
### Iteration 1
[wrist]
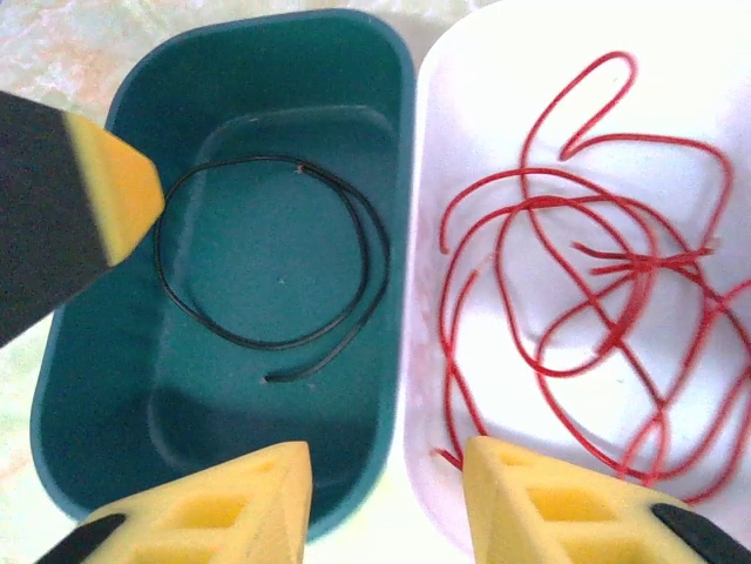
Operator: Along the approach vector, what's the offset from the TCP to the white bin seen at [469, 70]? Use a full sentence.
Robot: Measured along the approach axis, the fingertips are short of the white bin seen at [469, 70] by 18.5 centimetres.

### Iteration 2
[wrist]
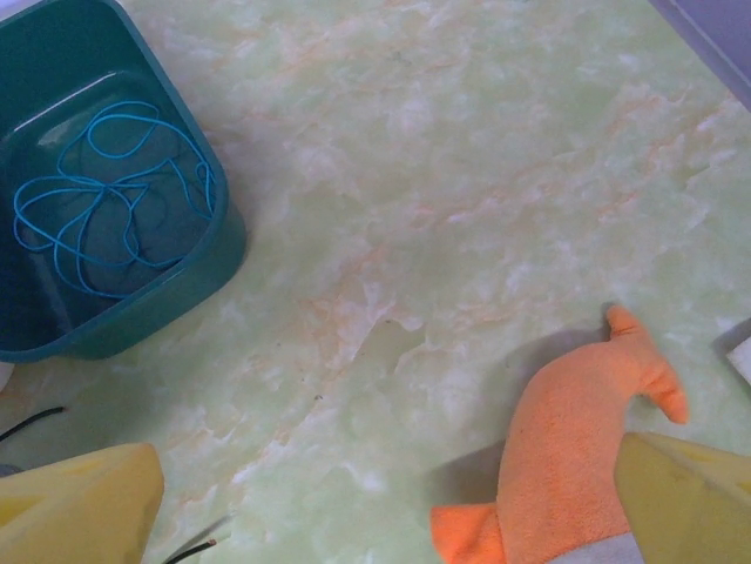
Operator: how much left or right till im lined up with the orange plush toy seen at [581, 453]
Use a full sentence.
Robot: To line the gripper up with the orange plush toy seen at [581, 453], it needs to move 8.6 centimetres to the right.

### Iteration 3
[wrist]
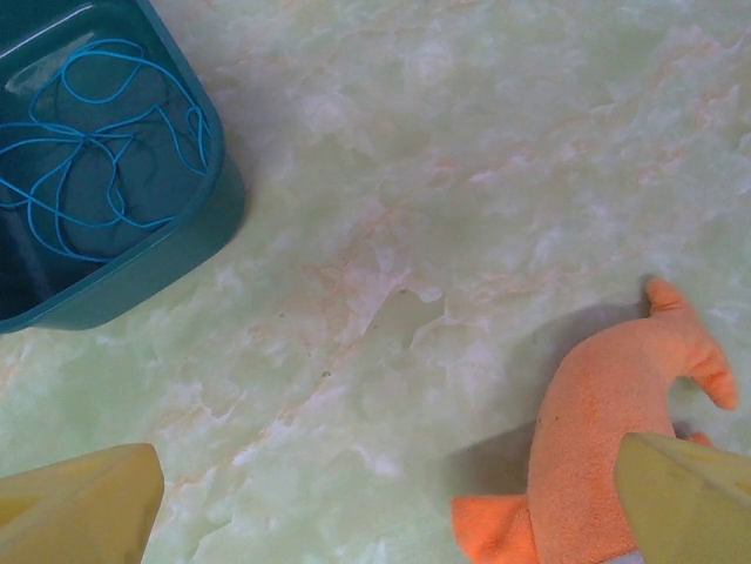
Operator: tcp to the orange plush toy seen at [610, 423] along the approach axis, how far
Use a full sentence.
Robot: Measured along the approach axis, the fingertips are short of the orange plush toy seen at [610, 423] by 7.1 centimetres.
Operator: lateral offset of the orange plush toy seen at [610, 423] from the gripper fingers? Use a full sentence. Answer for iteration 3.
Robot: The side offset from the fingertips to the orange plush toy seen at [610, 423] works out to 9.0 centimetres to the right.
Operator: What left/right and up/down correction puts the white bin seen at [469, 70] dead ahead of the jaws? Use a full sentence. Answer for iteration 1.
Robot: In the wrist camera view, aligning the jaws with the white bin seen at [469, 70] takes a move of 4.4 centimetres to the right and 7.3 centimetres up.
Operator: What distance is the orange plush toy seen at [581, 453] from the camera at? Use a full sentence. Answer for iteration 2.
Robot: As far as I can tell, the orange plush toy seen at [581, 453] is 19.6 centimetres from the camera.
